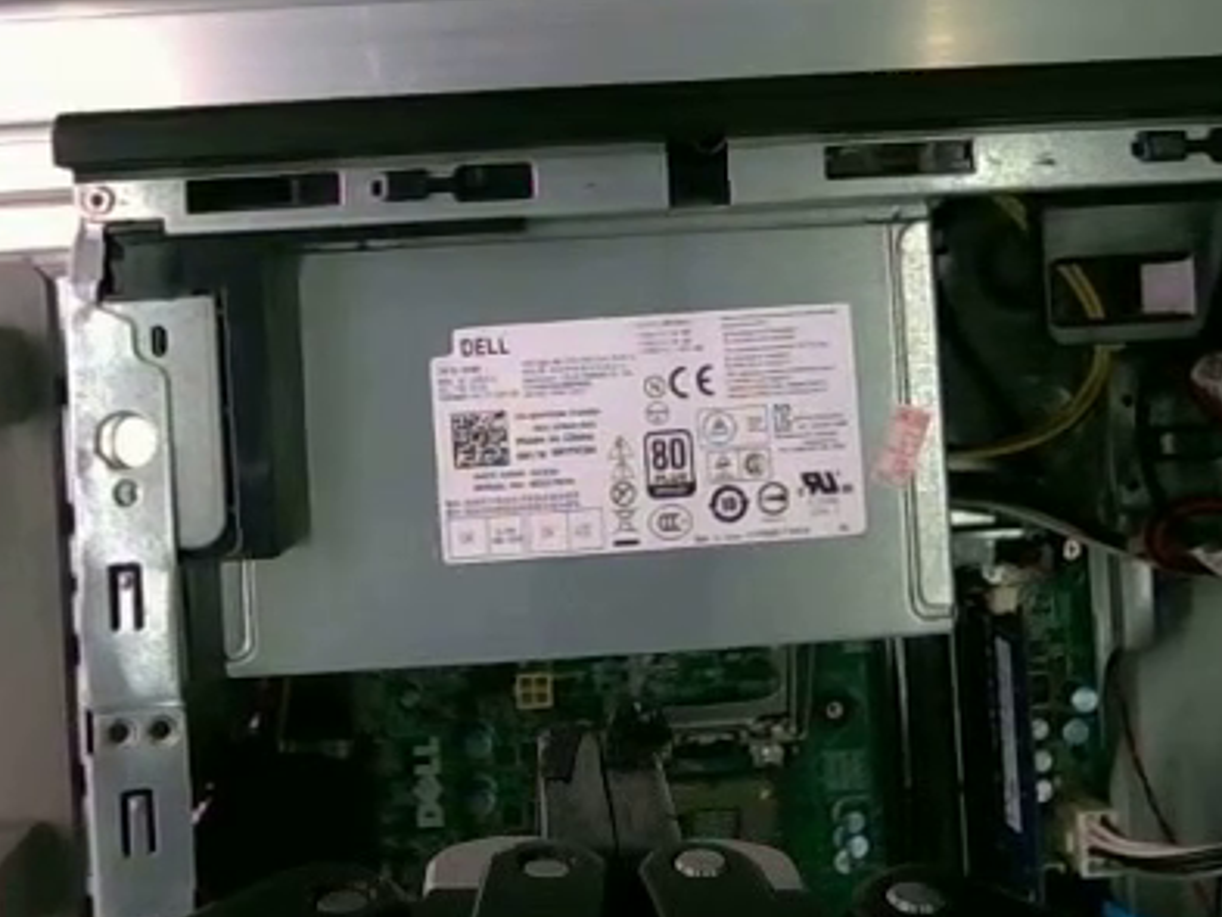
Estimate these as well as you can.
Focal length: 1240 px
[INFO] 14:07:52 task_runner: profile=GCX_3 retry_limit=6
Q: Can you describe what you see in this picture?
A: Your camera is looking into an open desktop computer, with a labelled grey power supply above a green circuit board, some cables on the right and your gripper at the bottom edge.
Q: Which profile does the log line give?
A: GCX_3
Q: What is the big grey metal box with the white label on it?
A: It is a Dell computer power supply.
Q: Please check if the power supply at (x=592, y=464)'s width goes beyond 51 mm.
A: yes
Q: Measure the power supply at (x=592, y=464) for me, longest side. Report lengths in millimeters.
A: Maybe 107 mm.
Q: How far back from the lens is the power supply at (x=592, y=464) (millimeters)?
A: The camera is 224 mm from the power supply at (x=592, y=464).
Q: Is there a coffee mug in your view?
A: No, there isn't.
